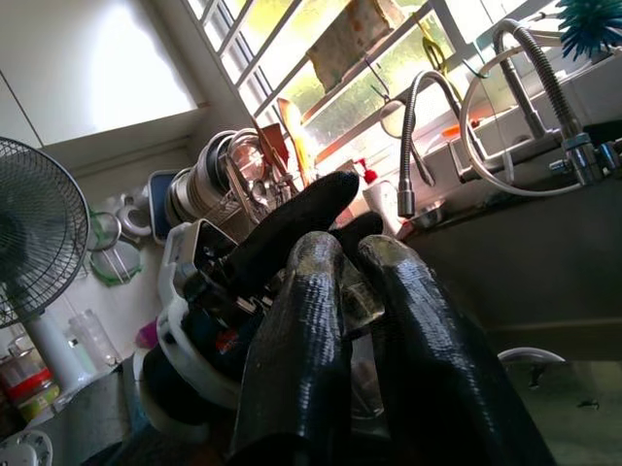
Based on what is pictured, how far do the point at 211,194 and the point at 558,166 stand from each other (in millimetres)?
796

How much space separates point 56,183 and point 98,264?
48.0 centimetres

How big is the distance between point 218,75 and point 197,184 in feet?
1.12

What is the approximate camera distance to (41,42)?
3.161 feet

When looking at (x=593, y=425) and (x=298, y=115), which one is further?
(x=298, y=115)

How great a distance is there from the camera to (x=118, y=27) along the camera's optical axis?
42.73 inches

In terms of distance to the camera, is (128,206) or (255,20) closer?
(255,20)

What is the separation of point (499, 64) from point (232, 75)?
0.74m

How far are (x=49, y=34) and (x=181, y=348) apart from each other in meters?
1.16

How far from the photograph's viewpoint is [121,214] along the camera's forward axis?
1187 mm

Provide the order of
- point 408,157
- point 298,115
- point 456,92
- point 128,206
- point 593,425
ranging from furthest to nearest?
point 128,206, point 298,115, point 456,92, point 408,157, point 593,425

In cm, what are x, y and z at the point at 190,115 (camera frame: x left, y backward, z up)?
(37.1, -118.0, 34.1)

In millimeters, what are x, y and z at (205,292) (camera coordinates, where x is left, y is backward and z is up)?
(48, -173, -31)

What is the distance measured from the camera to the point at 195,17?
3.508ft

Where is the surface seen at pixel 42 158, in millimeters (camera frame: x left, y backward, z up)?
(506, -709, 123)

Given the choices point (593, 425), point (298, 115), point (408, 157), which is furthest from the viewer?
point (298, 115)

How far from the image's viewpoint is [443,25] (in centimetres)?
65.7

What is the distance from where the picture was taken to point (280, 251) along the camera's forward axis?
169 mm

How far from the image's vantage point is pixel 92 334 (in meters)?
1.04

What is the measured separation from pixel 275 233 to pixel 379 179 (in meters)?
0.70

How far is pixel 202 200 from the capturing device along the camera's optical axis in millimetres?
1049

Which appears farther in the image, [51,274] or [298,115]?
[298,115]

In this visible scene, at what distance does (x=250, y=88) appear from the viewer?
3.582ft
